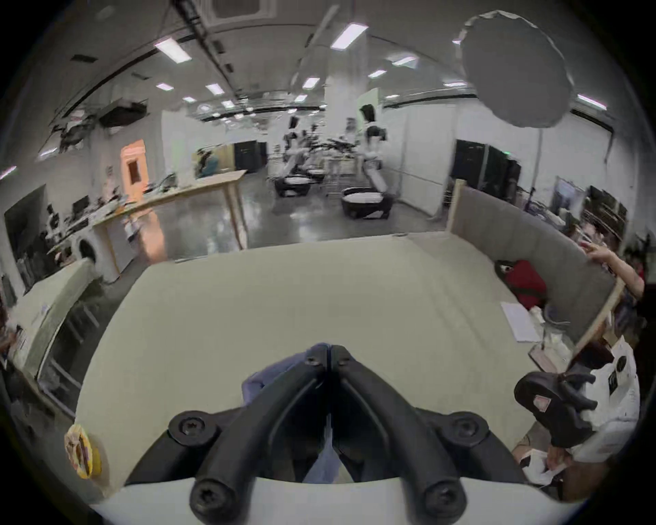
Depth to the surface at (324, 232), please.
[1] 3.6 meters
[2] 2.3 meters
[2] 2.3 meters
What distance separates the surface at (487, 172) from the camera?
[1] 2.8 meters
[2] 1.8 meters
[3] 0.7 meters
[4] 1.2 meters
[1] 2.8 meters
what is distance of the surface at (490, 188) to the camera
[1] 3.0 meters
[2] 2.0 meters
[1] 3.0 meters
Which is the more distant of the surface at (281, 178) and the surface at (279, 232)?
[1] the surface at (279, 232)
[2] the surface at (281, 178)
[2] the surface at (281, 178)
Between the surface at (242, 187) and the surface at (391, 230), what's closest to the camera?
[1] the surface at (242, 187)
[2] the surface at (391, 230)
[2] the surface at (391, 230)
how far is it the surface at (279, 232) to the surface at (391, 230)
[1] 2.6 meters
[2] 1.4 meters
[2] 1.4 meters
